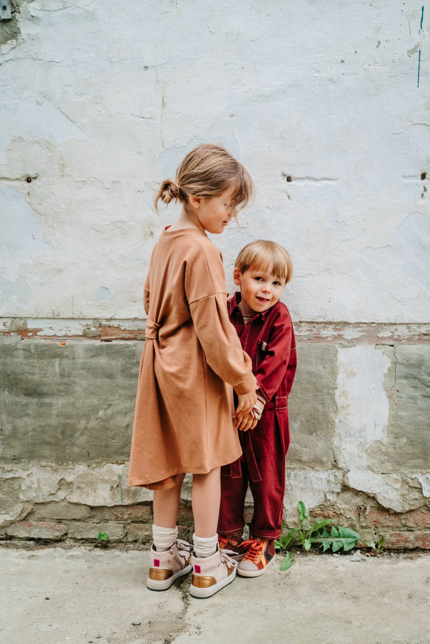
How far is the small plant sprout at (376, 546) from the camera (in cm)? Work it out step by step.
Edge pixels: (383, 538), (369, 555)
Physical span ~ 10.2 cm
Span in the image = sqrt((383 - 369)**2 + (555 - 538)**2) = 22 px
Focal length ~ 510 px
Distance from the camera = focal length * physical span / span in the image = 510 * 10.2 / 22 = 236.5 cm
